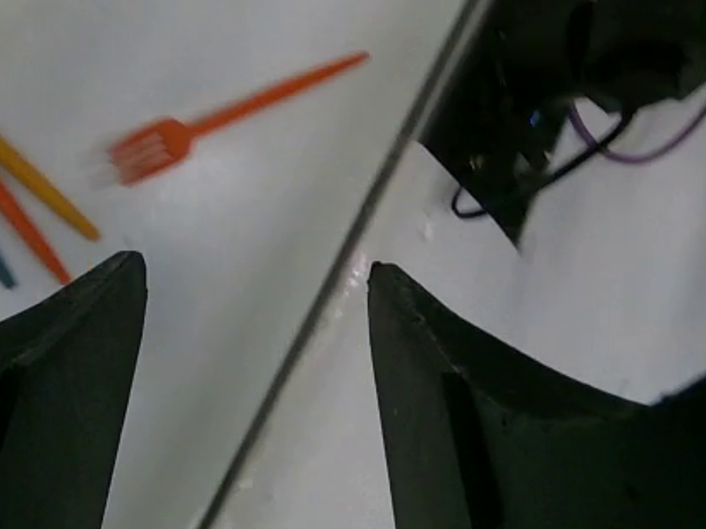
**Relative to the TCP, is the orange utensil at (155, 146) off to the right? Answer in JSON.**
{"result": false}

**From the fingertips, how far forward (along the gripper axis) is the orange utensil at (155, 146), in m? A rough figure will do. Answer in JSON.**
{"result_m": 0.14}

